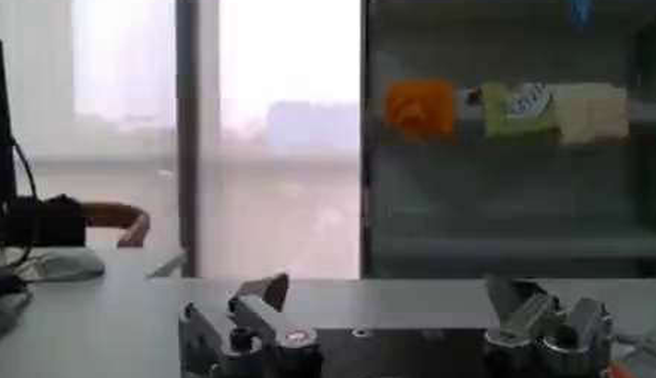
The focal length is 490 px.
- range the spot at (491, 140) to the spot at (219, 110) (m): 1.03
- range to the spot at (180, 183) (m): 1.95
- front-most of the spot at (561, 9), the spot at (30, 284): spot at (30, 284)
